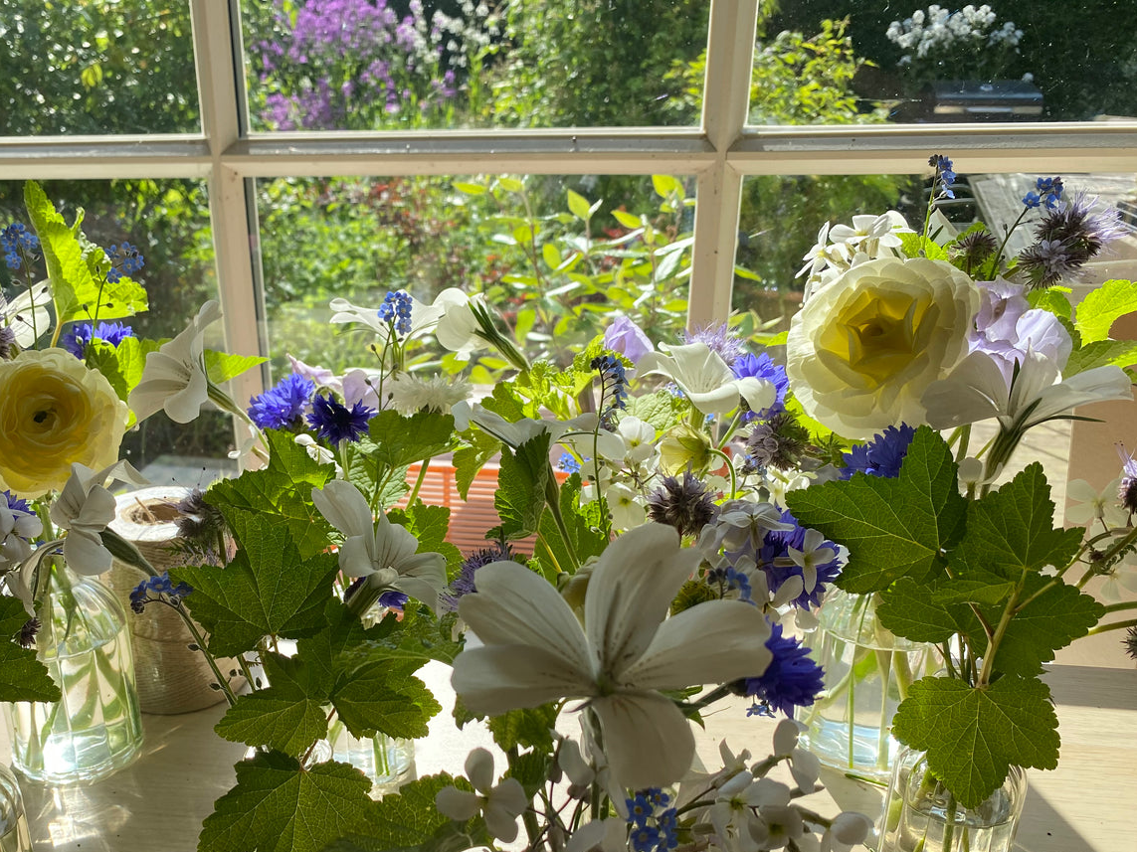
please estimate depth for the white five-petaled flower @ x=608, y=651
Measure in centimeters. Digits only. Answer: 50.0
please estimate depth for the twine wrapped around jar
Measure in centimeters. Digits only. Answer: 87.5
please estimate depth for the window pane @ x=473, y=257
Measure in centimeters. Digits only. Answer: 116.9
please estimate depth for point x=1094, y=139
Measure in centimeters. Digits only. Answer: 100.0
